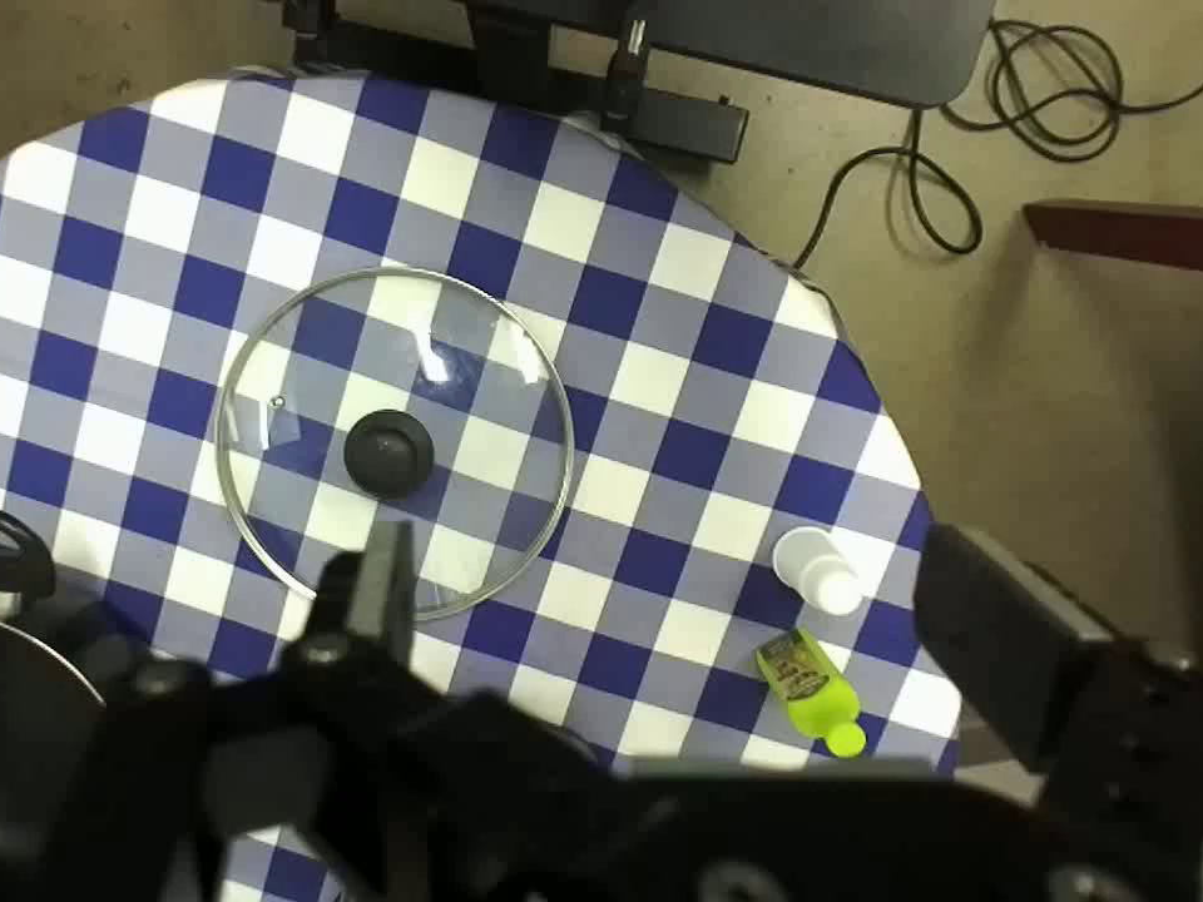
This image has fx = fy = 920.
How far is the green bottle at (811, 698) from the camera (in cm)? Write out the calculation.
Real span ≈ 4.0 cm
Edge pixels: (788, 714), (842, 678)
Apparent span = sqrt((842 - 788)^2 + (714 - 678)^2) = 65 px
Distance = focal length * real span / apparent span = 920 * 4.0 / 65 = 56.6 cm
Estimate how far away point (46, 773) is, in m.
0.716
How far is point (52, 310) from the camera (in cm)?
64.9
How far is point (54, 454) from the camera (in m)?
0.669
